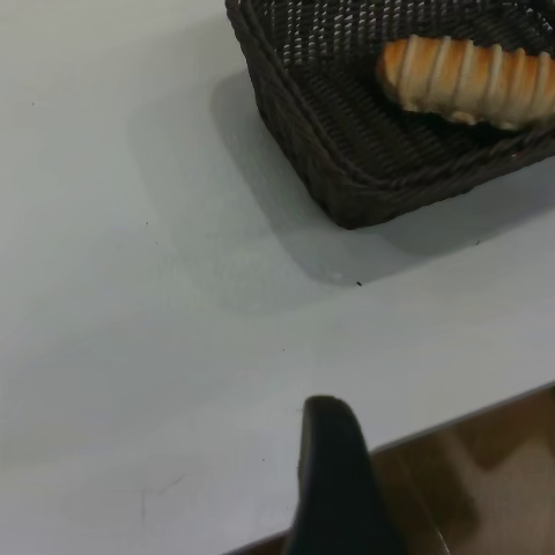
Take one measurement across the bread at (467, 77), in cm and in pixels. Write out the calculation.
True size ≈ 5.2 cm
Opposite edges: (460, 121), (473, 44)
Size in the image = √((473 − 460)² + (121 − 44)²) = 78 px
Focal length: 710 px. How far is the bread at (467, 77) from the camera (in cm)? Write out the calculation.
Depth = focal length × true size / size in the image = 710 × 5.2 / 78 = 47.3 cm
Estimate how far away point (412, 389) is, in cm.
43.2
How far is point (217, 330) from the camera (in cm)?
45.5
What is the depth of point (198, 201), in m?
0.503
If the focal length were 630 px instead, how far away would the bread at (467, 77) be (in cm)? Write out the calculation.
Depth = focal length × true size / size in the image = 630 × 5.2 / 78 = 42.0 cm
